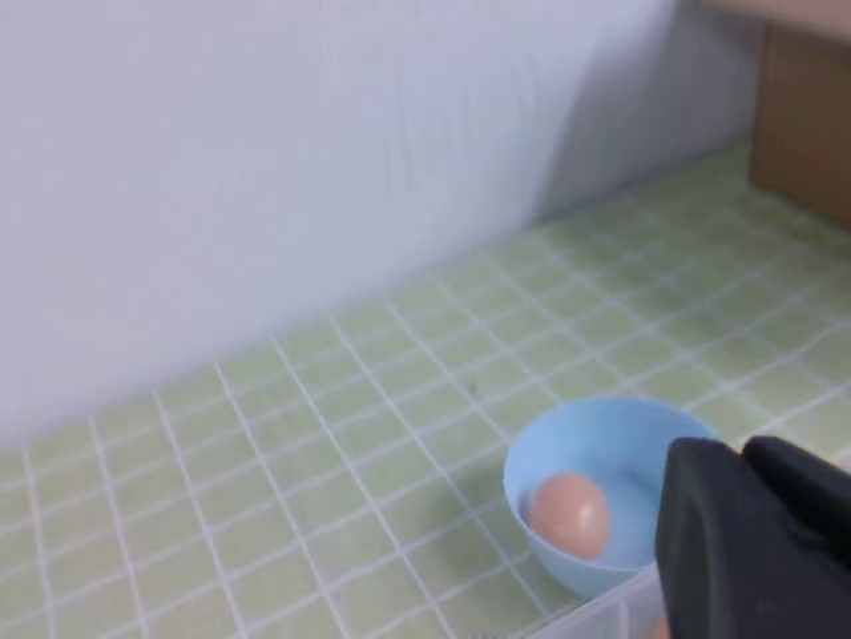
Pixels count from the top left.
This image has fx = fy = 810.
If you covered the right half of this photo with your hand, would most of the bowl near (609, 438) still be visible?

no

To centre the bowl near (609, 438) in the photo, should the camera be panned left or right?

right

